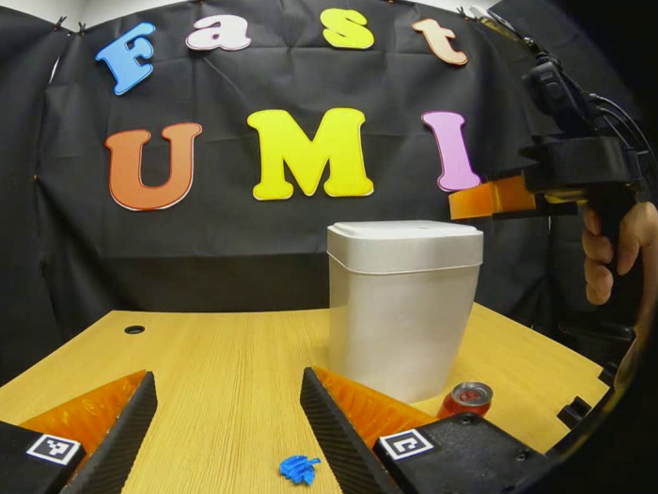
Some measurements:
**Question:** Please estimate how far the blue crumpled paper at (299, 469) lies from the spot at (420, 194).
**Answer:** 86.4cm

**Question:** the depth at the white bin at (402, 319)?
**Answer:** 33.0cm

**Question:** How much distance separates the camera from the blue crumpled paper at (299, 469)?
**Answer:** 22.6cm

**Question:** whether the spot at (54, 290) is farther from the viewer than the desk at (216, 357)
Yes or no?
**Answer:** yes

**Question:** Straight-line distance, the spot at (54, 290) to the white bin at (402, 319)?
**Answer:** 95.8cm

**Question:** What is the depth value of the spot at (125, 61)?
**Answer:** 65.2cm

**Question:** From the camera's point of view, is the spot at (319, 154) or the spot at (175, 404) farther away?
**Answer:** the spot at (319, 154)

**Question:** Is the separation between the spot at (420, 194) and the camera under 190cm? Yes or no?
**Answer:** yes

